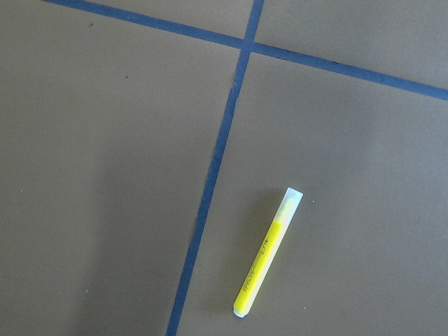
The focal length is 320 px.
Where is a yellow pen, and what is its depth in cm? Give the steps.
Location: (291, 199)
Edge pixels: (237, 316), (295, 190)
Span in pixels = sqrt((295 - 237)^2 + (316 - 190)^2) = 139 px
Actual span ≈ 13.4 cm
Depth = focal length * actual span / span in pixels = 320 * 13.4 / 139 = 30.8 cm
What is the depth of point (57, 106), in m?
0.328
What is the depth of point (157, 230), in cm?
32.5
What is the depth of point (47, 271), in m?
0.327
